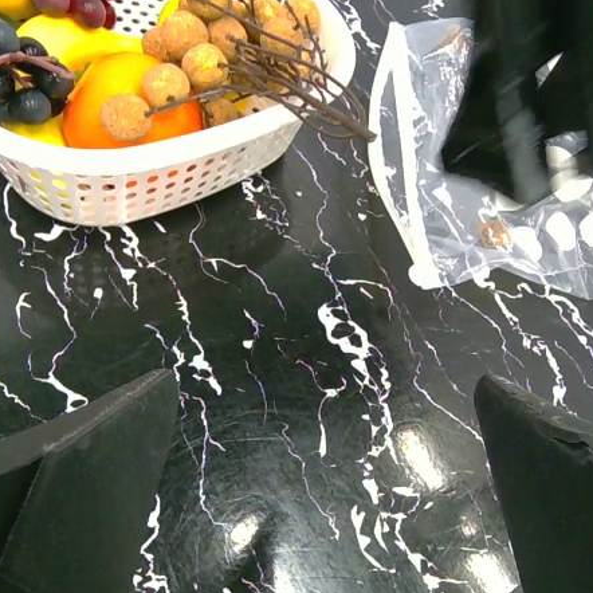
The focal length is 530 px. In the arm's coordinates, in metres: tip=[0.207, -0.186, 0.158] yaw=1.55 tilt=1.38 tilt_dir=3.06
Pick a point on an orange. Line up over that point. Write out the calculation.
Orange: pixel (118, 73)
Spot straight below the gripper: (244, 492)
Offset right in the picture ≈ -0.097 m
Offset up in the picture ≈ 0.190 m
Picture right, in the arm's axes = (cos(yaw), sin(yaw)) = (cos(1.55), sin(1.55)) = (0.021, 1.000)
Picture up, in the arm's axes = (-sin(yaw), cos(yaw)) = (-1.000, 0.021)
Move = offset right × picture right + offset up × picture up = -0.097 × (0.021, 1.000) + 0.190 × (-1.000, 0.021) = (-0.192, -0.093) m
Goal = tip + move = (0.207, -0.186) + (-0.192, -0.093) = (0.015, -0.279) m
Length of the move = √((-0.192)² + (-0.093)²) = 0.213 m
Lined up already (within 0.02 m)? 0.213 ≥ 0.02, so no
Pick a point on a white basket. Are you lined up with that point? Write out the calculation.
White basket: pixel (126, 184)
Spot straight below the gripper: (244, 492)
Offset right in the picture ≈ -0.082 m
Offset up in the picture ≈ 0.134 m
Picture right, in the arm's axes = (cos(yaw), sin(yaw)) = (cos(1.55), sin(1.55)) = (0.021, 1.000)
Picture up, in the arm's axes = (-sin(yaw), cos(yaw)) = (-1.000, 0.021)
Move = offset right × picture right + offset up × picture up = -0.082 × (0.021, 1.000) + 0.134 × (-1.000, 0.021) = (-0.136, -0.079) m
Goal = tip + move = (0.207, -0.186) + (-0.136, -0.079) = (0.071, -0.265) m
Length of the move = √((-0.136)² + (-0.079)²) = 0.157 m
Lined up (within 0.02 m)? 0.157 ≥ 0.02, so no
